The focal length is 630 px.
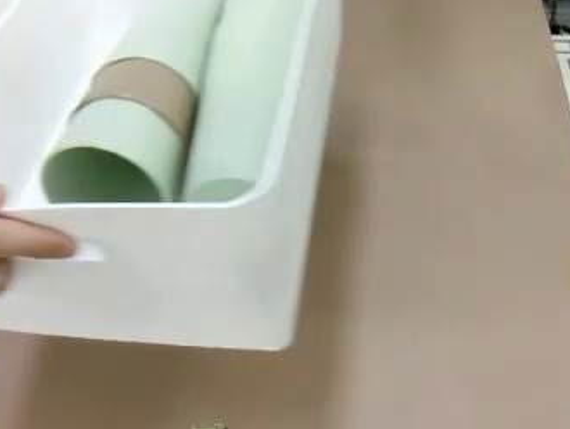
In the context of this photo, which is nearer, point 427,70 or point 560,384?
point 560,384

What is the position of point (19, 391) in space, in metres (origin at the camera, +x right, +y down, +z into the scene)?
(-0.254, 0.163, 0.544)

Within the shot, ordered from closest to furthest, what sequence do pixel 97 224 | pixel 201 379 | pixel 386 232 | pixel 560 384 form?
1. pixel 97 224
2. pixel 560 384
3. pixel 201 379
4. pixel 386 232

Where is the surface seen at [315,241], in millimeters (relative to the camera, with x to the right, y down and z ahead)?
(28, 25, 593)

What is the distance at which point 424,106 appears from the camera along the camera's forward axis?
2.246 ft

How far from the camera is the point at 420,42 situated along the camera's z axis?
75.5 centimetres

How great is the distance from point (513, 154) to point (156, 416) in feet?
1.432

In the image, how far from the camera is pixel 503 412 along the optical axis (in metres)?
0.467

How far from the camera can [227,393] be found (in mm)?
515

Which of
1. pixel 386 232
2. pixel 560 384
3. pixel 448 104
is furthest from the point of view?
pixel 448 104

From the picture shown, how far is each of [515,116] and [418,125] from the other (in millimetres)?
110

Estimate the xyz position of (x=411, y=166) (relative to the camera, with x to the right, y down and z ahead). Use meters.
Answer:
(0.130, -0.049, 0.635)

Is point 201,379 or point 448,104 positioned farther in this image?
point 448,104

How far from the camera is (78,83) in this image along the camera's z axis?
1.635 feet

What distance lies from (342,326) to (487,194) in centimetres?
20.0

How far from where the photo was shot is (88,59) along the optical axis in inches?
20.17

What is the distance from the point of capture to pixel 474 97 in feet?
2.241

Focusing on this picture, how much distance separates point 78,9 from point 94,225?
307mm

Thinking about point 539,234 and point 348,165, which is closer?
point 539,234

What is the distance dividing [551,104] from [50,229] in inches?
22.83

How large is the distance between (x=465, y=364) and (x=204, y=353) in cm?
22.5

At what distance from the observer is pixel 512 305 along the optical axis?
523 mm

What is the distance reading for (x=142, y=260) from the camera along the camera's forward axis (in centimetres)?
28.7
